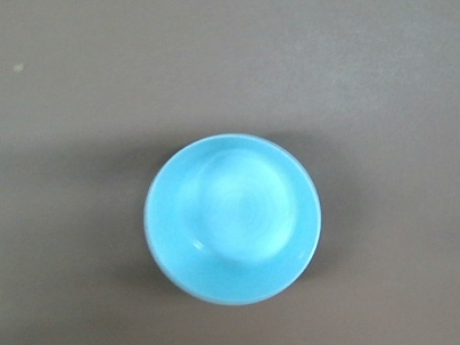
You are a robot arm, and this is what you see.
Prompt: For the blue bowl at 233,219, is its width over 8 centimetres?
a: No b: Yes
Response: b

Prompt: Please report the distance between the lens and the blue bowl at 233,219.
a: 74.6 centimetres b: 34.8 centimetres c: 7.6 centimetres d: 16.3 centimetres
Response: b

